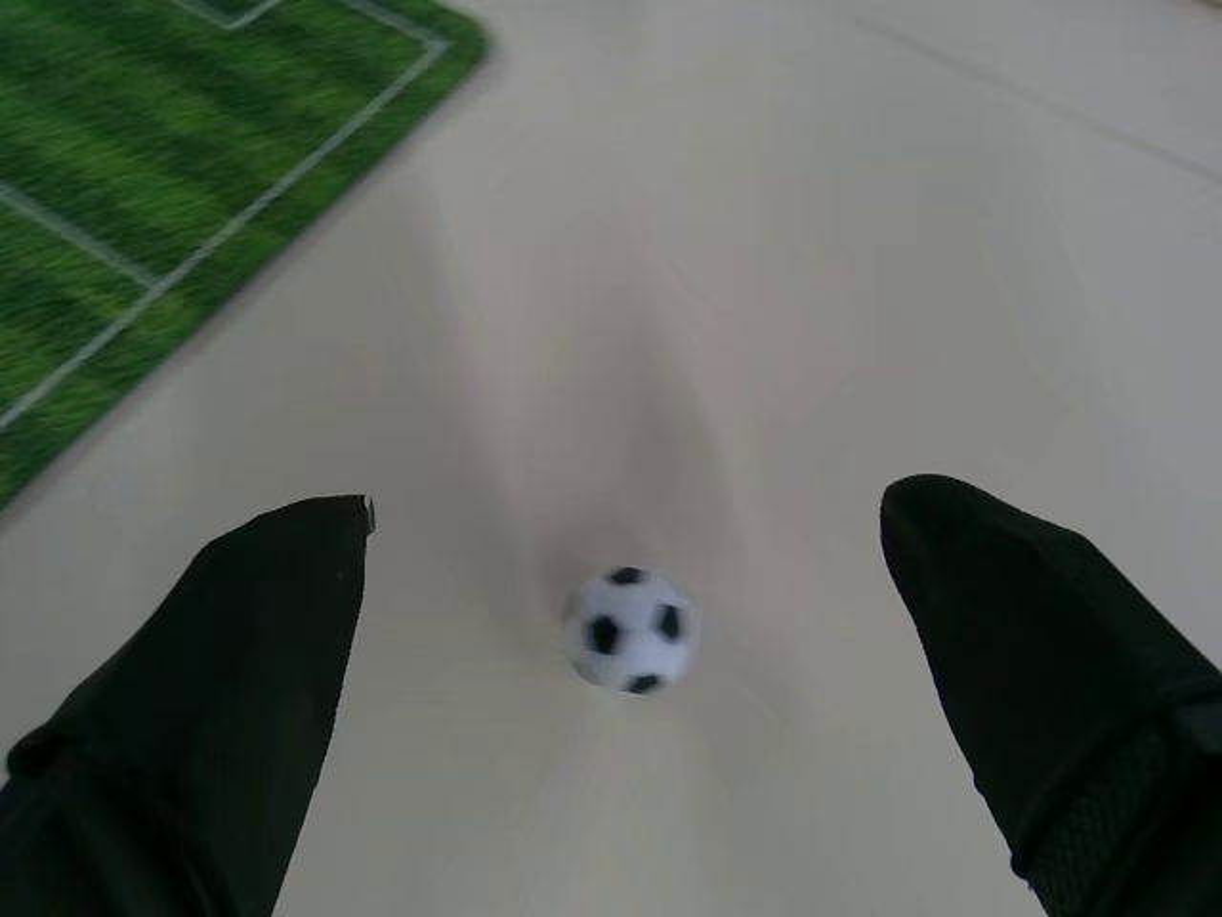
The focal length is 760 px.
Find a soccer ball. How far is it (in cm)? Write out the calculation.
Pixel: (634, 629)
Edges: (566, 630), (695, 630)
Apparent span = 695 - 566 = 129 px
Actual span ≈ 2.2 cm
Depth = focal length × actual span / apparent span = 760 × 2.2 / 129 = 13.0 cm
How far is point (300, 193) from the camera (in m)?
0.19
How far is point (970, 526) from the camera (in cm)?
8.2
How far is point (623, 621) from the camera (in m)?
0.12
